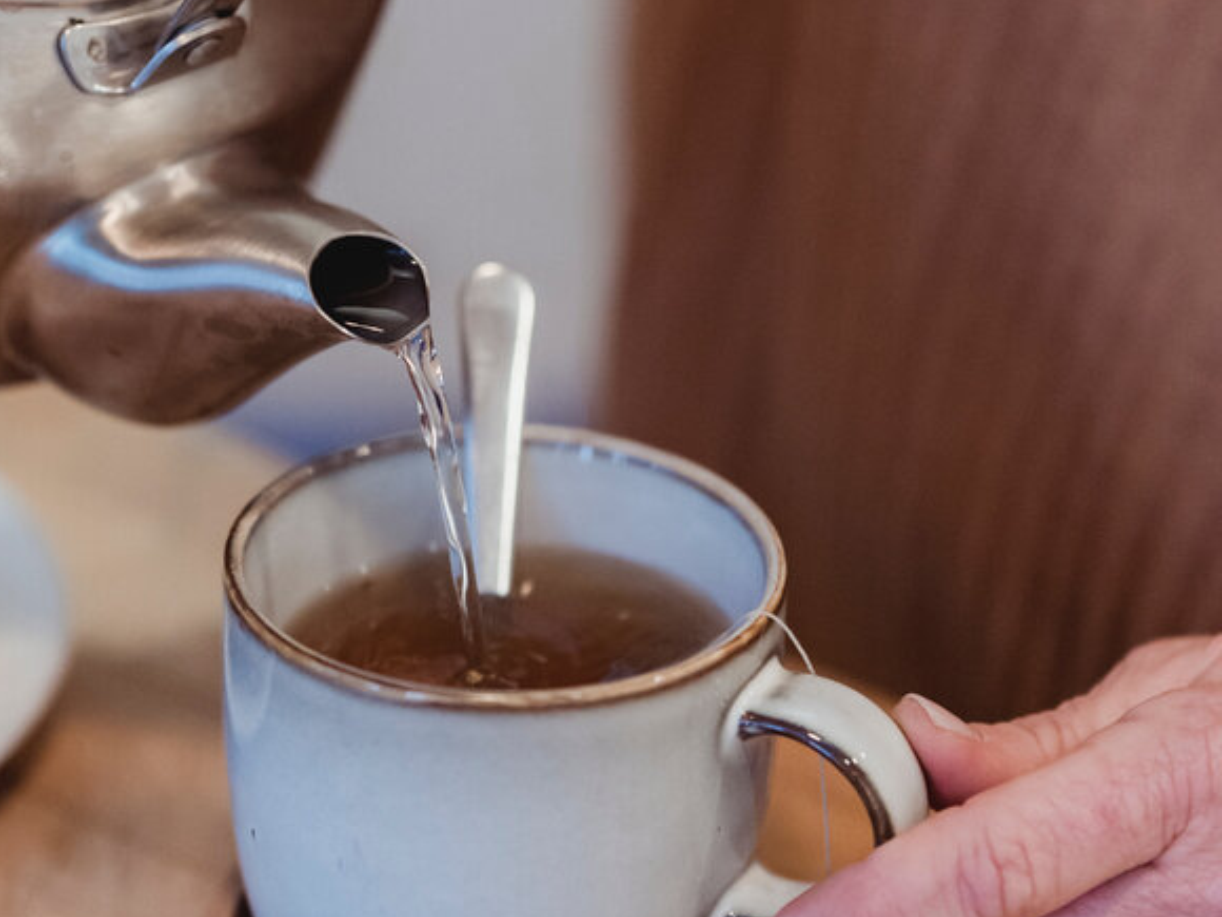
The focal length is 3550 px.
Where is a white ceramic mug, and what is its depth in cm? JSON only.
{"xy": [521, 785], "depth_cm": 54.9}
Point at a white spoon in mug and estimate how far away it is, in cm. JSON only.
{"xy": [496, 412], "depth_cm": 62.7}
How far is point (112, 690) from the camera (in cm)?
72.2
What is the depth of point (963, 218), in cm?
73.4
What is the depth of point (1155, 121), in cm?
67.7
